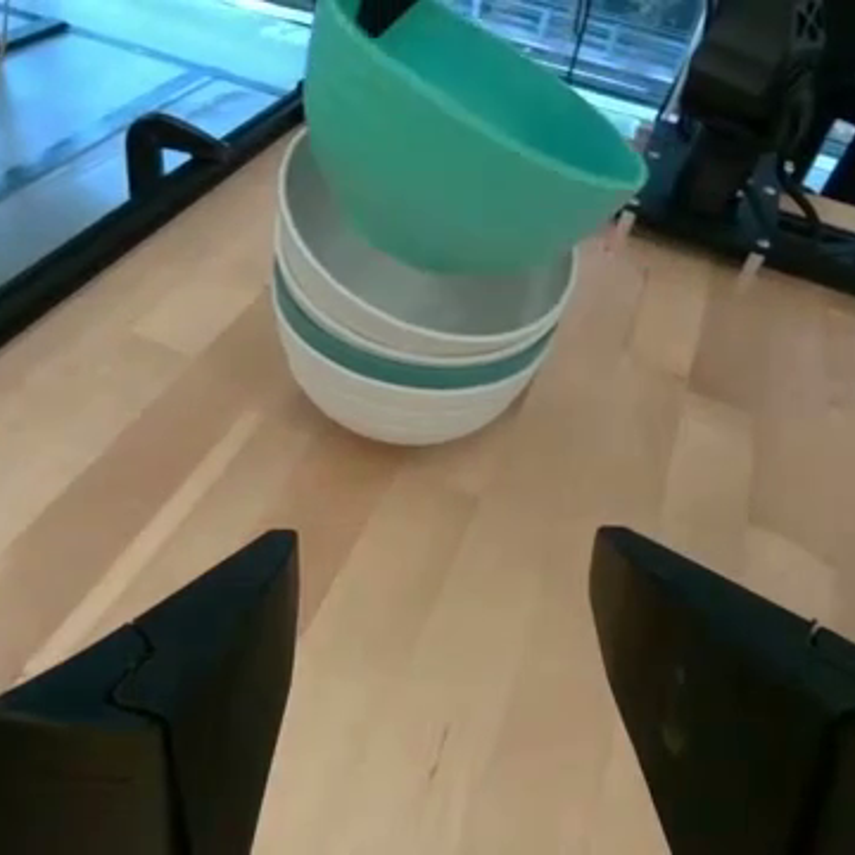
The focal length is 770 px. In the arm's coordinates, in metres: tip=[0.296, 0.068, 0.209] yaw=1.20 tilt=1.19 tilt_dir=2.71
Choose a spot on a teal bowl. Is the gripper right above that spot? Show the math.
Teal bowl: pixel (438, 131)
Going straight down, the gripper lands: below the image
Gap right in the image ≈ 0.011 m
Gap up in the image ≈ 0.193 m
Image right, in the arm's axes = (cos(yaw), sin(yaw)) = (cos(1.20), sin(1.20)) = (0.362, 0.932)
Image up, in the arm's axes = (-sin(yaw), cos(yaw)) = (-0.932, 0.362)
Move = gap right · image right + gap up · image up = 0.011 · (0.362, 0.932) + 0.193 · (-0.932, 0.362) = (-0.176, 0.080) m
Goal = tip + move = (0.296, 0.068) + (-0.176, 0.080) = (0.120, 0.148) m
Length of the move = √((-0.176)² + 0.080²) = 0.193 m
Lined up (within 0.02 m)? 0.193 ≥ 0.02, so no
